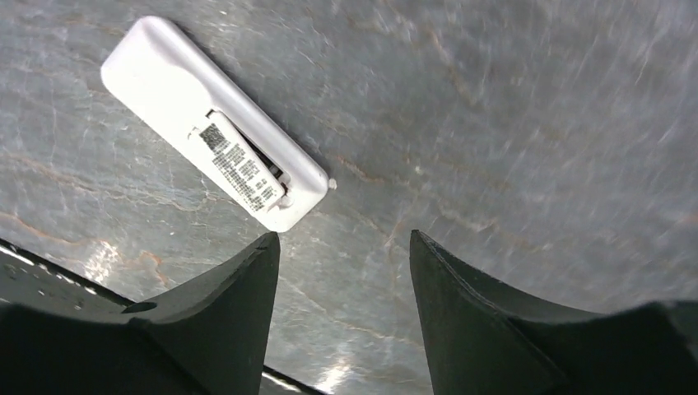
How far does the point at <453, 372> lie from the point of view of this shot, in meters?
0.088m
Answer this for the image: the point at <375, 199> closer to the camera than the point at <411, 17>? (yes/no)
No
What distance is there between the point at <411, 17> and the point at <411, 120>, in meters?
0.056m
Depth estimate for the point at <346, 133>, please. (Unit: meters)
0.216m
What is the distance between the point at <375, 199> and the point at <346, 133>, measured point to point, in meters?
0.047m
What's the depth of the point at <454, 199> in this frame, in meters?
0.233m
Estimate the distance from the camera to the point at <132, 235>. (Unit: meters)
0.232m
